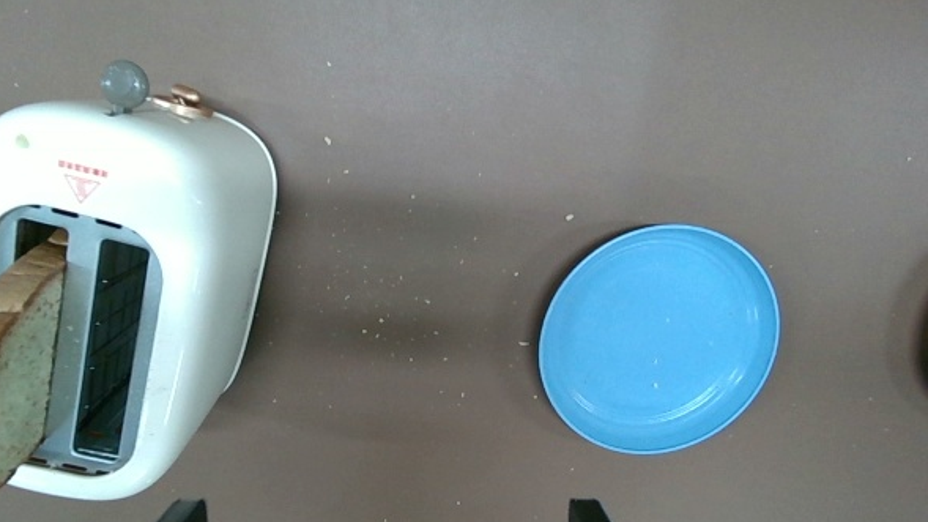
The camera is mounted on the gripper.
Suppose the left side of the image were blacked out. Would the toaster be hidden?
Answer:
Yes.
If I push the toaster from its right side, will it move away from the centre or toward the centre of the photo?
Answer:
Away from the centre.
